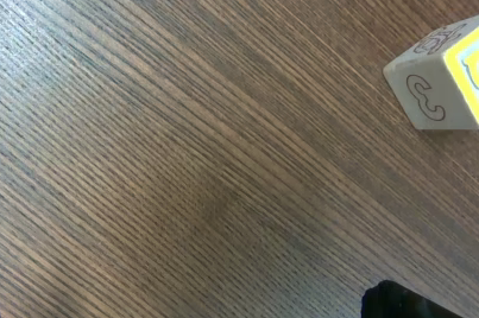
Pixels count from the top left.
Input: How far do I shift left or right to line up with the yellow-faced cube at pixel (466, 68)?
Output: Right 0.091 meters
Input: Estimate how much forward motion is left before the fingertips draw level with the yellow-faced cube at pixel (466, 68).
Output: 0.056 meters
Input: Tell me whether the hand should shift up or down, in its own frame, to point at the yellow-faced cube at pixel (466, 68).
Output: Up
